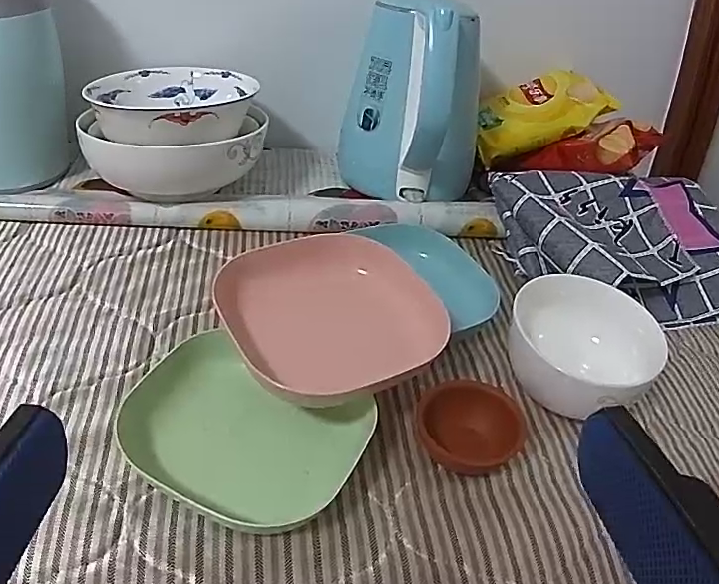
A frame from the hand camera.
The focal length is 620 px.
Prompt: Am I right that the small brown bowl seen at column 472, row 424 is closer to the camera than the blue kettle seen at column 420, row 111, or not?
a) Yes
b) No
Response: a

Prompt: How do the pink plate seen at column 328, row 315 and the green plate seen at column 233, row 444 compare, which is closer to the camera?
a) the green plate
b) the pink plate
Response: a

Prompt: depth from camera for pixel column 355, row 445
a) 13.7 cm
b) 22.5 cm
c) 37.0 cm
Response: c

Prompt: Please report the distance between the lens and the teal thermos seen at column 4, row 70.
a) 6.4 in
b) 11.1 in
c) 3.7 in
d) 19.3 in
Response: d

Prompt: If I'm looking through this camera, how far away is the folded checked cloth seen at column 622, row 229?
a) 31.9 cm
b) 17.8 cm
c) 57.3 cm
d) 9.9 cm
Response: c

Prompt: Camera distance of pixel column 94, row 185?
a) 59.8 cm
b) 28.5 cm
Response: a

